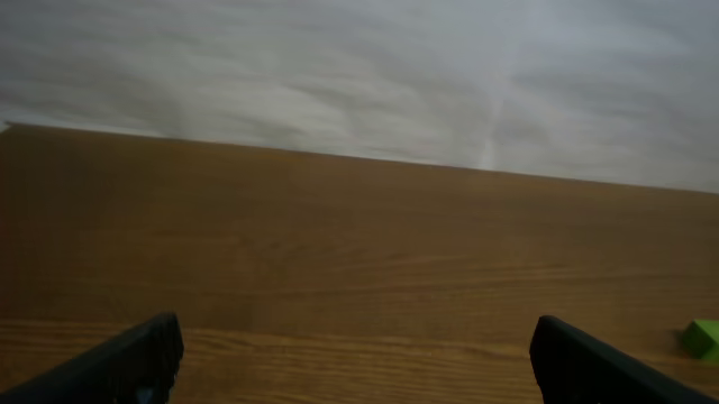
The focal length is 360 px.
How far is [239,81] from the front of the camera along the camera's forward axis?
0.576m

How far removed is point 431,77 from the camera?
575mm

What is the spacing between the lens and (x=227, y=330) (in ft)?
0.978

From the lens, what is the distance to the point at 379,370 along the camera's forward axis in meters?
0.282

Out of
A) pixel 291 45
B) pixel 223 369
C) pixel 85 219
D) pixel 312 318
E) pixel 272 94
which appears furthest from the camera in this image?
pixel 272 94

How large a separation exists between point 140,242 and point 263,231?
0.125 m

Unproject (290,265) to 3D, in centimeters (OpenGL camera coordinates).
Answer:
(-6.4, -6.5, -37.4)

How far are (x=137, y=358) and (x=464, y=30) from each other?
58.5 cm

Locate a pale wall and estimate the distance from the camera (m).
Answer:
[360,67], 0.568 m

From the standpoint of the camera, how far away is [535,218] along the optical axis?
20.42 inches

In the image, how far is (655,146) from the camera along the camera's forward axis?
637mm

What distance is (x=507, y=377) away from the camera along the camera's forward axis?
0.289 m

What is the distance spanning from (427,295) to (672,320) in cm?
25.5

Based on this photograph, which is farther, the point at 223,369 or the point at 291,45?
the point at 291,45

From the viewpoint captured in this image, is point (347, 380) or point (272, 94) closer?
point (347, 380)

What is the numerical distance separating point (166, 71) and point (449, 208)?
1.579ft

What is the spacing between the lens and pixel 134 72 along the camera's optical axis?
56.5 cm

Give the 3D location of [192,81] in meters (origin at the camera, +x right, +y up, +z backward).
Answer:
(-0.254, 0.193, -0.575)
